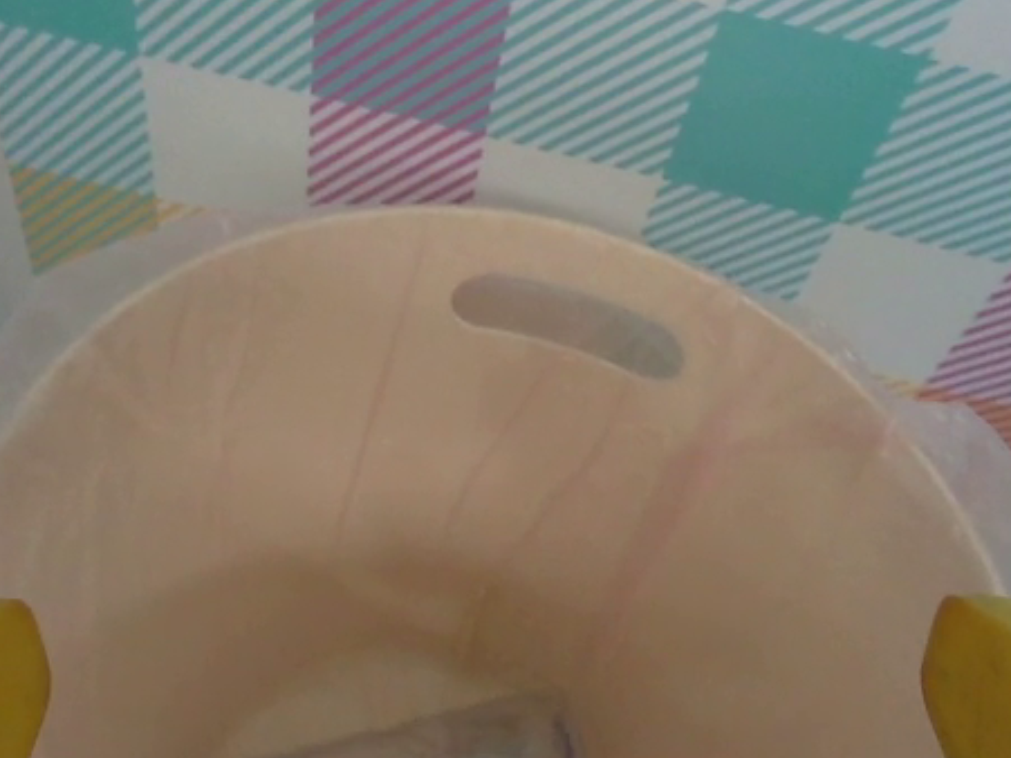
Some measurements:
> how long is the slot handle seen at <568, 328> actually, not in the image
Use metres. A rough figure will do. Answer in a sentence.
In the real world, the longest dimension of the slot handle seen at <568, 328> is about 0.09 m.
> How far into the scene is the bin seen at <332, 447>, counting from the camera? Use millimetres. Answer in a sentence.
Looking through the camera, the bin seen at <332, 447> is about 358 mm away.
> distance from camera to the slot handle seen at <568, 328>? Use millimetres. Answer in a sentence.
The depth of the slot handle seen at <568, 328> is 337 mm.
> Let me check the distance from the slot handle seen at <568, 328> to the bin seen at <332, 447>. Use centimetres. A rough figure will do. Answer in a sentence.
Measured point to point, the slot handle seen at <568, 328> and the bin seen at <332, 447> are 11 cm apart.
